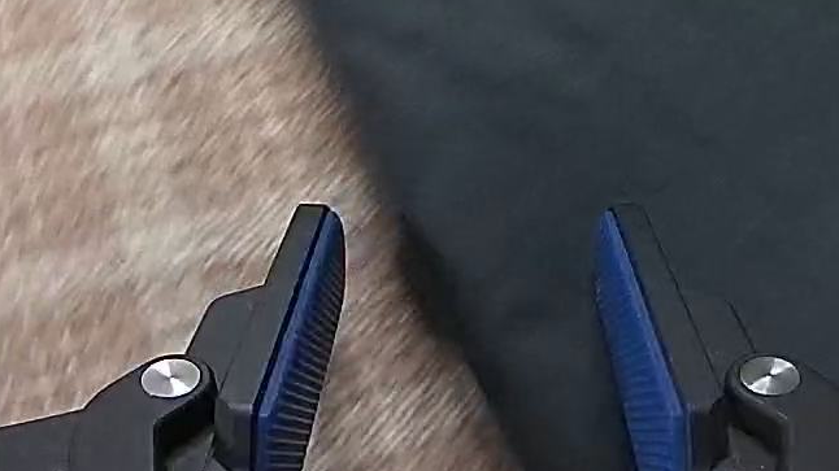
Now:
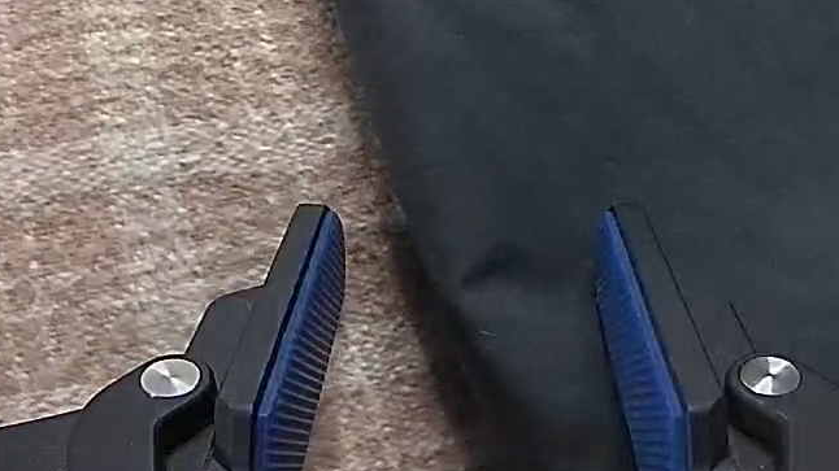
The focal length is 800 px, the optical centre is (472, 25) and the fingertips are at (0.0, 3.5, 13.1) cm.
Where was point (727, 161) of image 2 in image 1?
[738, 178]
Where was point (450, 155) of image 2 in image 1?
[455, 214]
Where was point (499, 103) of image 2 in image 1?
[499, 151]
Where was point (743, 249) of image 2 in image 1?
[759, 265]
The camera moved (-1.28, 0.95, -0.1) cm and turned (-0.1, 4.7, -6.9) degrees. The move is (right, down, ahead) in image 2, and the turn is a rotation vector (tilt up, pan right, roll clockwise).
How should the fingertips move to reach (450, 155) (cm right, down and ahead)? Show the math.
Match in image 1: (455, 214)
Lens distortion: small
With the camera's turn undone = (455, 214) rotated by (0.1, -4.7, 6.9) degrees = (367, 206)
Parallax in x = 367 − 450 = -83 px
Pixels from centre = 367 − 472 = -105 px
Depth = (focal length × move right − pixels from centre × move ahead) ÷ parallax = (800 × (-1.28) − (-105) × (-0.1)) ÷ (-83) = (-1024 − 10.5) ÷ (-83) = -1034.5 ÷ (-83) = 12.5 cm
Right of the camera = (x − centre x) × depth ÷ focal length = (450 − 472) × 12.5 ÷ 800 = -0.3 cm
Down from the camera = (y − centre y) × depth ÷ focal length = (155 − 25) × 12.5 ÷ 800 = 2.0 cm
Offset = (right, down, depth) − fingertips = (-0.3, 2.0, 12.5) − (0.0, 3.5, 13.1) = (-0.3, -1.5, -0.6) cm
Between the fingers? maybe
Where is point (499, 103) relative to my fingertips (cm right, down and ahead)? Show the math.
Match in image 1: (499, 151)
Lens distortion: small
With the camera's turn undone = (499, 151) rotated by (0.1, -4.7, 6.9) degrees = (418, 148)
Parallax in x = 418 − 499 = -81 px
Pixels from centre = 418 − 472 = -54 px
Depth = (focal length × move right − pixels from centre × move ahead) ÷ parallax = (800 × (-1.28) − (-54) × (-0.1)) ÷ (-81) = (-1024 − 5.4) ÷ (-81) = -1029.4 ÷ (-81) = 12.7 cm
Right of the camera = (x − centre x) × depth ÷ focal length = (499 − 472) × 12.7 ÷ 800 = 0.4 cm
Down from the camera = (y − centre y) × depth ÷ focal length = (103 − 25) × 12.7 ÷ 800 = 1.2 cm
Offset = (right, down, depth) − fingertips = (0.4, 1.2, 12.7) − (0.0, 3.5, 13.1) = (0.4, -2.3, -0.4) cm
Between the fingers? no
